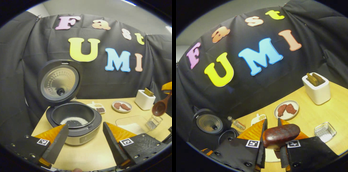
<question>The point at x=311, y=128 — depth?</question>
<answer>11.0 in</answer>
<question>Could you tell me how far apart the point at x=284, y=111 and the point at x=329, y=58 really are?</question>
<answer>32.8 in</answer>
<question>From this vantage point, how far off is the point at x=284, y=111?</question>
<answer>20.9 in</answer>
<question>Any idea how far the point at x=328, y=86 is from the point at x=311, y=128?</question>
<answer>11.1 in</answer>
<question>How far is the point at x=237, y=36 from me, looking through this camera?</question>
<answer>23.5 in</answer>
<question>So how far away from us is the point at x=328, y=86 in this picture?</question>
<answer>12.1 in</answer>
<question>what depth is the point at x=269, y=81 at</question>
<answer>28.8 in</answer>
